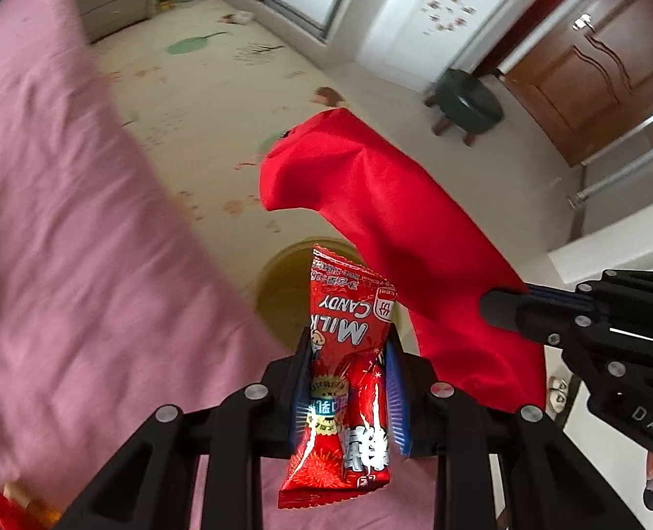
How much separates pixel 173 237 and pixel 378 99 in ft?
3.872

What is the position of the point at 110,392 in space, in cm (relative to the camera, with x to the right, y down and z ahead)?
(-17.9, 10.4, 18.1)

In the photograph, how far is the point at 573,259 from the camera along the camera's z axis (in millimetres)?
1087

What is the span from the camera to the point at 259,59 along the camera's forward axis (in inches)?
39.76

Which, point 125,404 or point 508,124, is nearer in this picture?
point 125,404

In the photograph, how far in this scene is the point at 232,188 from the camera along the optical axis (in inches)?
32.14

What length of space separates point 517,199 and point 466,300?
4.813 ft

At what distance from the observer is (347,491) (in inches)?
3.59

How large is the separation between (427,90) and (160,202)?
138.6 centimetres

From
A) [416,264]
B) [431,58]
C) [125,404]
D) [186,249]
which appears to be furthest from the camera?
[431,58]

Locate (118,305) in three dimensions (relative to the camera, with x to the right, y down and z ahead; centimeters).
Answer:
(-17.8, 3.4, 20.8)

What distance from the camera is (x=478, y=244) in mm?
112

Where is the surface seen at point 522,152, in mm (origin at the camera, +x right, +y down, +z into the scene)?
(1167, -683, 1427)

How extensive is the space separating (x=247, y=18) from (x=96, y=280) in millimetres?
1498

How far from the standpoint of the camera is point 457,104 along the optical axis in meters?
1.010

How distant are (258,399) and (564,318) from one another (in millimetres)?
111

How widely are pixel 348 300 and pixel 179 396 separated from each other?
18.3cm

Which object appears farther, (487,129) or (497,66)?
(497,66)

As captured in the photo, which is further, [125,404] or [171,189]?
[171,189]

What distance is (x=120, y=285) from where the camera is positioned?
0.214 m

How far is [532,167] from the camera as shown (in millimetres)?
1410

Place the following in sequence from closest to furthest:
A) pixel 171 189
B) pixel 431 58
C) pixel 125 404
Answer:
pixel 125 404 < pixel 171 189 < pixel 431 58

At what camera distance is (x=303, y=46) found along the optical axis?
1055 millimetres
